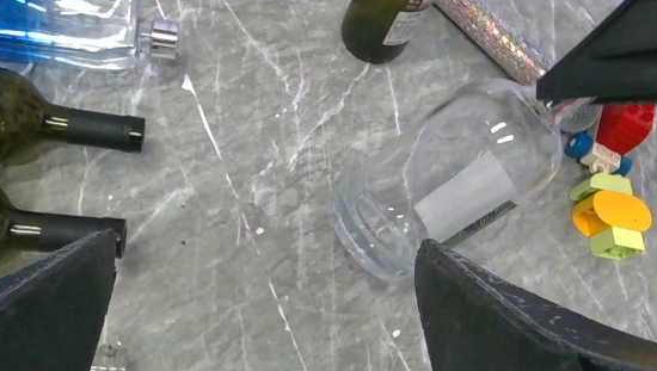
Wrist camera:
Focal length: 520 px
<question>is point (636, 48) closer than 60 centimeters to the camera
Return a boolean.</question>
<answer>True</answer>
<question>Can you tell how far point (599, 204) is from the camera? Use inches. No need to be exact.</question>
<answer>21 inches</answer>
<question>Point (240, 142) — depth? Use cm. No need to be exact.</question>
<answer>48 centimeters</answer>
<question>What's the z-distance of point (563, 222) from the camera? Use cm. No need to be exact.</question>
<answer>54 centimeters</answer>
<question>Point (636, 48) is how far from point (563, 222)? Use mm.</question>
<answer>263 millimeters</answer>
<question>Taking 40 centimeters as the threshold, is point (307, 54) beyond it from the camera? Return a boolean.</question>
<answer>True</answer>
